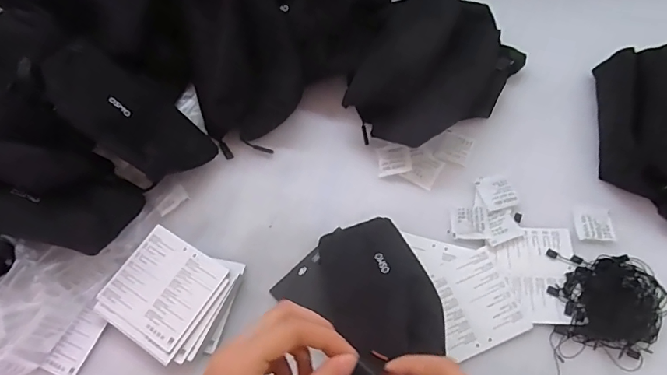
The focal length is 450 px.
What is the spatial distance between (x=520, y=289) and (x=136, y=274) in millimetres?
386

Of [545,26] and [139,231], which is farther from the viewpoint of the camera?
[545,26]

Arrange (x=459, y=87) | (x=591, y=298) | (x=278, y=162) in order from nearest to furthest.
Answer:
(x=591, y=298)
(x=459, y=87)
(x=278, y=162)

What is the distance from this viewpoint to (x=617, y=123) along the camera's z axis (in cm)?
48.0

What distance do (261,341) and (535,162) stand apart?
379 mm

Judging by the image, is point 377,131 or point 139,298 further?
point 377,131

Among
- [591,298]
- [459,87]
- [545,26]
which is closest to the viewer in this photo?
[591,298]

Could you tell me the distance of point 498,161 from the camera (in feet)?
1.647

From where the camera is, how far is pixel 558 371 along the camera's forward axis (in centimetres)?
40.6

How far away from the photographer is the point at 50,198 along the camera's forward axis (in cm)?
46.4

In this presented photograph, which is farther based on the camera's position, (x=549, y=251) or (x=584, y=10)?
(x=584, y=10)

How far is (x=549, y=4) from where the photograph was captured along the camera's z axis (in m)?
0.599

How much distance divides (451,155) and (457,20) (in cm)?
15.2

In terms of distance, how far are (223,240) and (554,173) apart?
37.5cm

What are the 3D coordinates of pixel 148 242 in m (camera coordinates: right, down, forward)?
(-0.191, 0.057, 0.477)

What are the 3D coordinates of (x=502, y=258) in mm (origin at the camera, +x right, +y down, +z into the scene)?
(175, 74, 455)

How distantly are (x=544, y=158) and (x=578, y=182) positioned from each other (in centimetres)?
4.5

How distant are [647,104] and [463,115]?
0.192 m

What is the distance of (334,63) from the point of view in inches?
20.88

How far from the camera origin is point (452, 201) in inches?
19.19

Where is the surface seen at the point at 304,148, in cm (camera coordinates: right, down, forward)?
(-3.3, -4.7, 53.0)

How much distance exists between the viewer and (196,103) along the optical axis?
1.824 feet

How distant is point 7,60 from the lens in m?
0.550
